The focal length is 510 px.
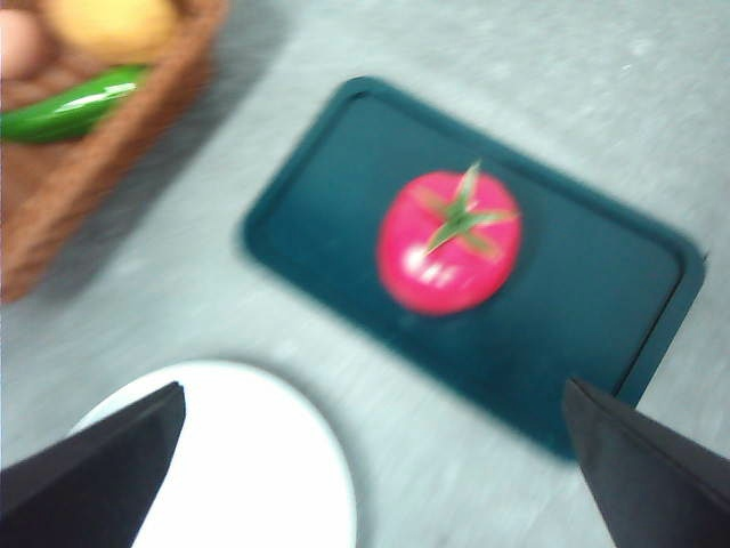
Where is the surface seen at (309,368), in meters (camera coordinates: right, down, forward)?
(-0.041, 0.060, 0.325)

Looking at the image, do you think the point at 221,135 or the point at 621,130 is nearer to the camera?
the point at 621,130

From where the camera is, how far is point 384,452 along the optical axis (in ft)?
1.011

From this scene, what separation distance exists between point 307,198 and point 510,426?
0.195 meters

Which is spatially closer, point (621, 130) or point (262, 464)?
point (262, 464)

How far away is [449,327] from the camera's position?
32.0 centimetres

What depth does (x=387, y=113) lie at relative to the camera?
1.192 ft

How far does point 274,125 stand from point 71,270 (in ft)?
0.569

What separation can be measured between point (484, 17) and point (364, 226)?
182mm

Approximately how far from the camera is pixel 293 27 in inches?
15.44

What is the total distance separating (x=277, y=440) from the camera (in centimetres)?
31.1

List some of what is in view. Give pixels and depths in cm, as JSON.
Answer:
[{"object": "tray", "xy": [343, 194], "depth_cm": 35.0}, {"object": "green vegetable", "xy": [69, 105], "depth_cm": 34.2}]

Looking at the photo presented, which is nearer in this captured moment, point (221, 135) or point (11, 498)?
point (11, 498)

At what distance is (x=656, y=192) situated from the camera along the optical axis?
33.3 cm

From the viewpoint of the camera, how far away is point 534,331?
1.033ft

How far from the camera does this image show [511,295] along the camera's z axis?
0.322 metres

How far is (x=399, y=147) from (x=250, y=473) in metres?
0.231

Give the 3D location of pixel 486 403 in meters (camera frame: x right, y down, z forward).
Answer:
(0.066, 0.077, 0.305)
